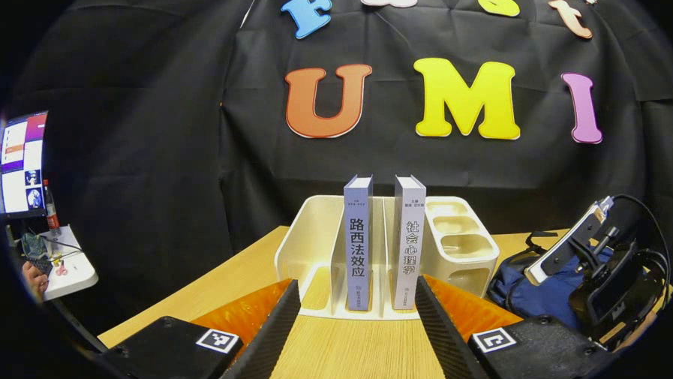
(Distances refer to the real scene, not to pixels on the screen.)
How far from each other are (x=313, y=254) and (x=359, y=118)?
464 mm

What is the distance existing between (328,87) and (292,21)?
40.1 centimetres

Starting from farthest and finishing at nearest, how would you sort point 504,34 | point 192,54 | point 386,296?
point 192,54 → point 504,34 → point 386,296

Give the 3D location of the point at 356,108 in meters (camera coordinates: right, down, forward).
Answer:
(0.056, -0.283, 0.690)

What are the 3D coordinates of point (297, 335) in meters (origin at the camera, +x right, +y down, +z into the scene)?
(-0.062, 0.237, 0.278)

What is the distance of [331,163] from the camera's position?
2.380ft

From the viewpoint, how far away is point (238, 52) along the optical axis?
74.1 centimetres

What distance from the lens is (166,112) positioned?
0.587 m

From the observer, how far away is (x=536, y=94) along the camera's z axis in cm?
49.4

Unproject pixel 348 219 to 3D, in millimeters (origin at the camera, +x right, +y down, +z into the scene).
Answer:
(15, 44, 304)

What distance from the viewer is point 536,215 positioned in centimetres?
57.1

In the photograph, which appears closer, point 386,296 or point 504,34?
point 386,296

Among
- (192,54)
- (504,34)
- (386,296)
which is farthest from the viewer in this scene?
(192,54)

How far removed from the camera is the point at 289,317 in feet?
0.382

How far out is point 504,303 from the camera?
0.933 ft

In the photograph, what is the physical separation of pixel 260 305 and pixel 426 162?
0.646 metres

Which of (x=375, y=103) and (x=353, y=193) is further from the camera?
(x=375, y=103)

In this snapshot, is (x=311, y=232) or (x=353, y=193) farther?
(x=311, y=232)

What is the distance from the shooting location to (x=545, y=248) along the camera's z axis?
471 mm

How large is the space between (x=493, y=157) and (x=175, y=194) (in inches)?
39.74

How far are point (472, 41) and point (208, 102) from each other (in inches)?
37.15

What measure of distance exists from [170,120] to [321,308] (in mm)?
746

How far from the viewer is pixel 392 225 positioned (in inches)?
18.90
